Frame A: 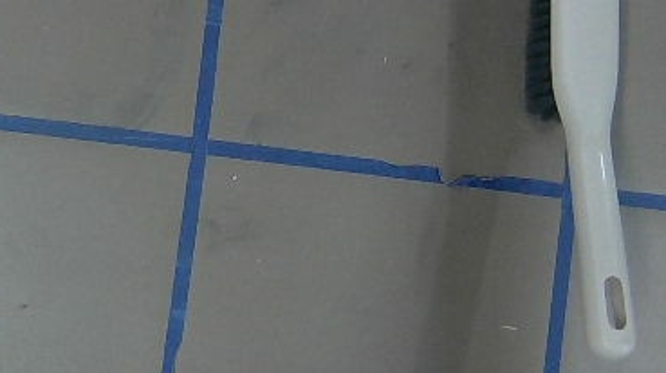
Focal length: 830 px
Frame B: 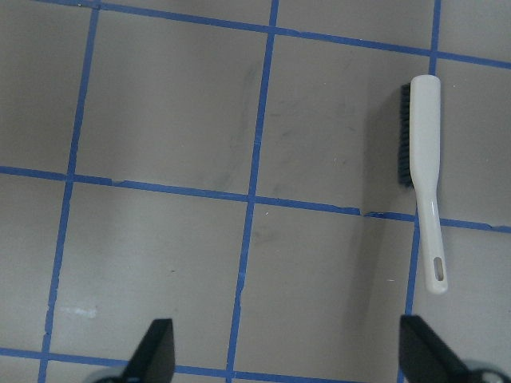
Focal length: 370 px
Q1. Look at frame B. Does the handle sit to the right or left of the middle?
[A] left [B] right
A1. B

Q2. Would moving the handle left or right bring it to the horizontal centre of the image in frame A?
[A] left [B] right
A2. A

